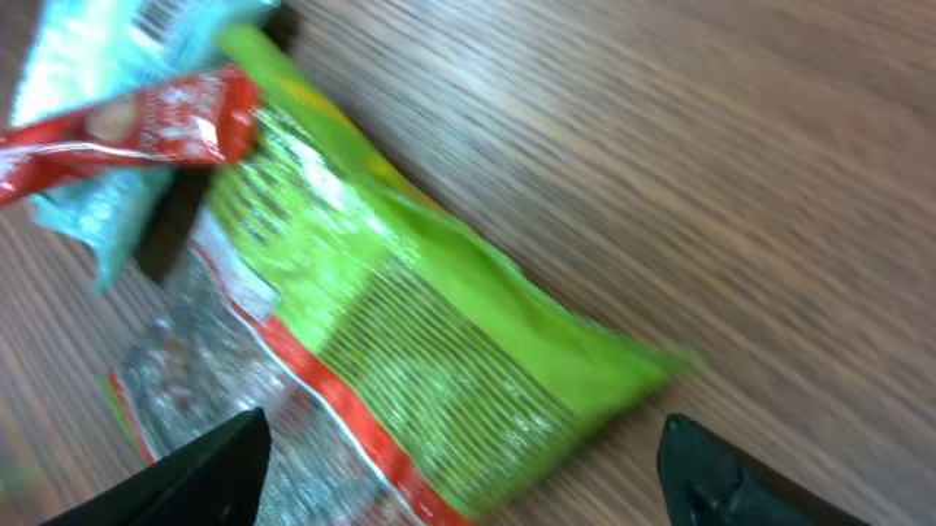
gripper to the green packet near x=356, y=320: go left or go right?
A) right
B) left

B) left

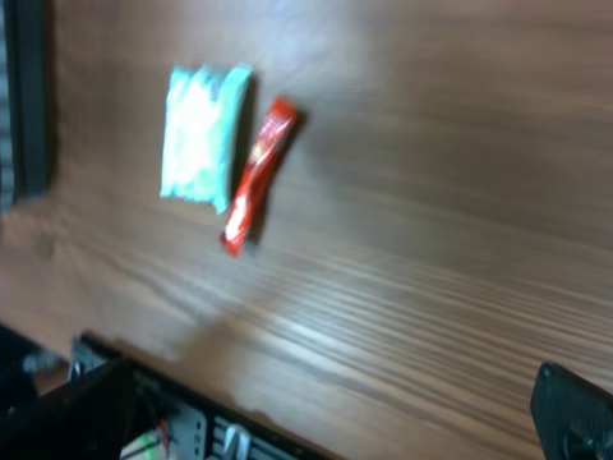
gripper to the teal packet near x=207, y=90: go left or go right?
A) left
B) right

A) left

